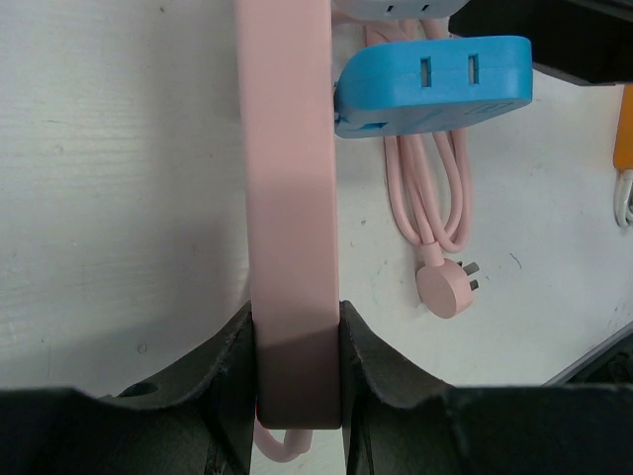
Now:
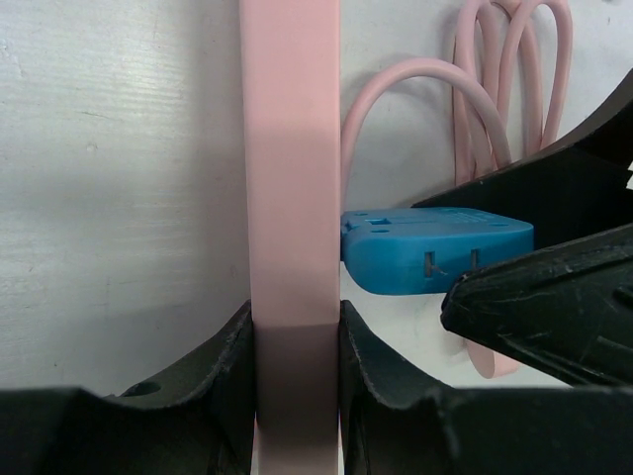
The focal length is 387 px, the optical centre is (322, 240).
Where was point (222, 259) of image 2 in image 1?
[182, 232]
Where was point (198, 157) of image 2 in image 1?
[151, 145]
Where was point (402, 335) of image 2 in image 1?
[361, 298]
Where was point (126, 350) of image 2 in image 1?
[104, 318]
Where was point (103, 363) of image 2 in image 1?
[85, 330]
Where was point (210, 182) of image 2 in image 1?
[164, 166]
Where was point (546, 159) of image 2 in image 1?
moved
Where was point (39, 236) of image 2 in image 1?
[18, 217]
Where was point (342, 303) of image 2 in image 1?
on the gripper
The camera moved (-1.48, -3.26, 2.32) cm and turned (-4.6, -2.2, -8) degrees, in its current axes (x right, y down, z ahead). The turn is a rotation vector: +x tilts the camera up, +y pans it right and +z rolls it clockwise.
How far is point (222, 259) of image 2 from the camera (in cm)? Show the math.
Match in image 1: (182, 232)
Lens distortion: small
Without the rotation = (182, 232) rotated by (4.6, 2.2, 8) degrees = (202, 183)
Parallax in y = 183 − 259 = -76 px
Pixels from centre = 183 − 240 = -57 px
Depth = (focal length × move down − pixels from centre × move ahead) ÷ parallax = (387 × (-3.26) − (-57) × 2.32) ÷ (-76) = (-1261.62 − (-132.24)) ÷ (-76) = -1129.38 ÷ (-76) = 14.9 cm
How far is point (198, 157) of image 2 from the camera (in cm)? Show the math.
Match in image 1: (151, 145)
Lens distortion: small
Without the rotation = (151, 145) rotated by (4.6, 2.2, 8) degrees = (181, 91)
Parallax in y = 91 − 157 = -66 px
Pixels from centre = 91 − 240 = -149 px
Depth = (focal length × move down − pixels from centre × move ahead) ÷ parallax = (387 × (-3.26) − (-149) × 2.32) ÷ (-66) = (-1261.62 − (-345.68)) ÷ (-66) = -915.94 ÷ (-66) = 13.9 cm
